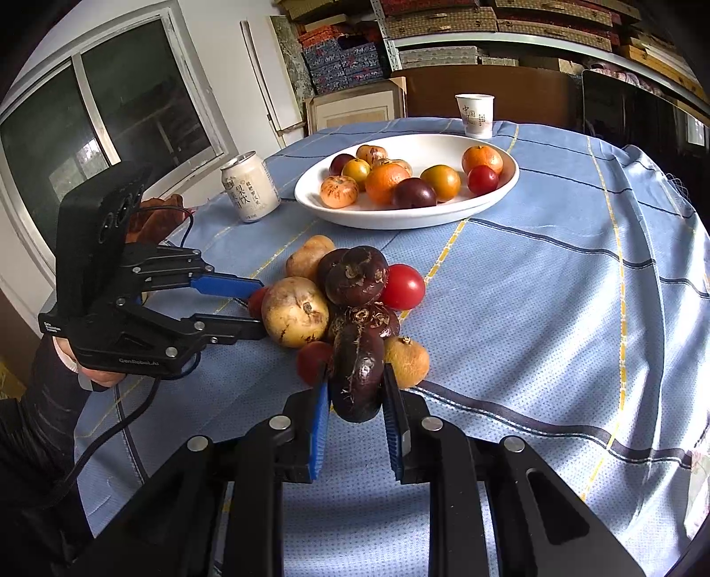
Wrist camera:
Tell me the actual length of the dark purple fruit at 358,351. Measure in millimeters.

around 42 millimeters

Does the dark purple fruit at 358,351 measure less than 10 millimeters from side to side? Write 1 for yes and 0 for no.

0

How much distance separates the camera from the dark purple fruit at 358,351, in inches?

around 4.2 inches

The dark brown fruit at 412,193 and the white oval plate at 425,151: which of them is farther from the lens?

the white oval plate

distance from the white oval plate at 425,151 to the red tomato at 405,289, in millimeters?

around 287 millimeters

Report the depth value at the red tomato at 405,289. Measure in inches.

around 6.6 inches

